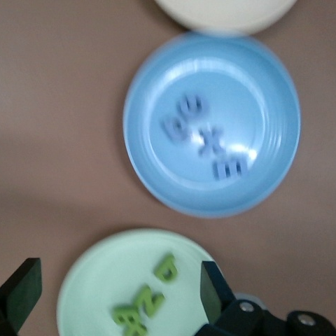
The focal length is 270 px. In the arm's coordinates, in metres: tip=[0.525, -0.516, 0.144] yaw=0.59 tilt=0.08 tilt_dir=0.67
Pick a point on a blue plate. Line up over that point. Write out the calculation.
Blue plate: at (276, 90)
Spot straight below the gripper: (119, 216)
Gap right in the image ≈ 0.178 m
Gap up in the image ≈ 0.136 m
Image right, in the arm's axes = (cos(yaw), sin(yaw)) = (cos(0.59), sin(0.59)) = (0.831, 0.556)
Image up, in the arm's axes = (-sin(yaw), cos(yaw)) = (-0.556, 0.831)
Move = gap right · image right + gap up · image up = 0.178 · (0.831, 0.556) + 0.136 · (-0.556, 0.831) = (0.072, 0.212) m
Target = tip + move = (0.525, -0.516) + (0.072, 0.212) = (0.597, -0.304) m
Length of the move = √(0.072² + 0.212²) = 0.224 m
Lined up already (within 0.02 m)? 0.224 ≥ 0.02, so no
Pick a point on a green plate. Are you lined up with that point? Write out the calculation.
Green plate: at (102, 280)
Spot straight below the gripper: (119, 216)
Gap right in the image ≈ -0.022 m
Gap up in the image ≈ -0.073 m
Image right, in the arm's axes = (cos(yaw), sin(yaw)) = (cos(0.59), sin(0.59)) = (0.831, 0.556)
Image up, in the arm's axes = (-sin(yaw), cos(yaw)) = (-0.556, 0.831)
Move = gap right · image right + gap up · image up = -0.022 · (0.831, 0.556) + (-0.073) · (-0.556, 0.831) = (0.022, -0.073) m
Target = tip + move = (0.525, -0.516) + (0.022, -0.073) = (0.547, -0.589) m
Length of the move = √(0.022² + (-0.073)²) = 0.076 m
Lined up (within 0.02 m)? 0.076 ≥ 0.02, so no
